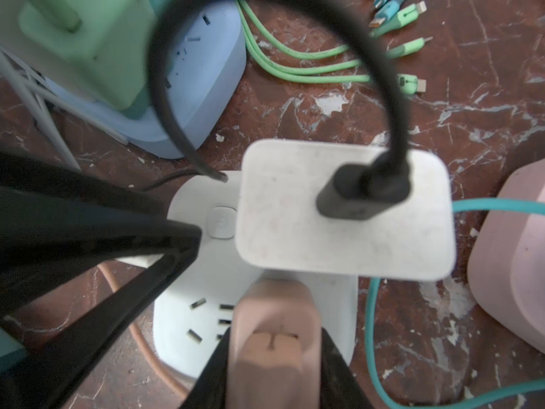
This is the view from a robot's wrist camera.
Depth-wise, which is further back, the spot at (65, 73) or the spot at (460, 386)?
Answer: spot at (460, 386)
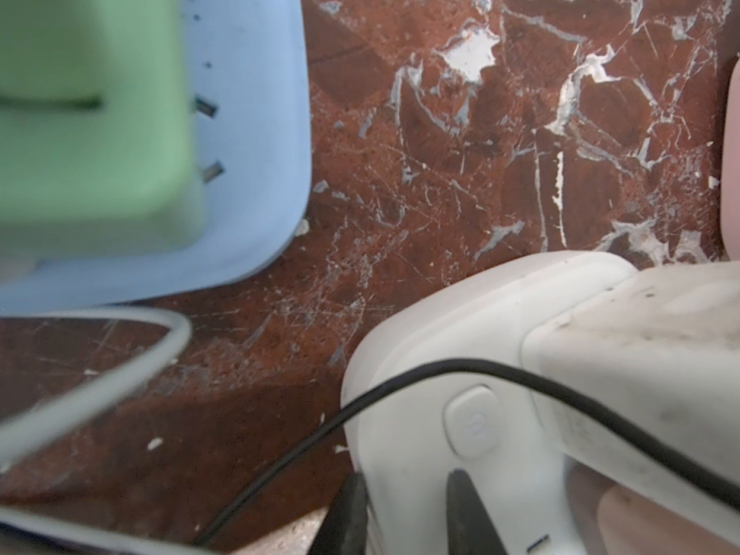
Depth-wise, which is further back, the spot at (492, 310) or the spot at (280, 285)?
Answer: spot at (280, 285)
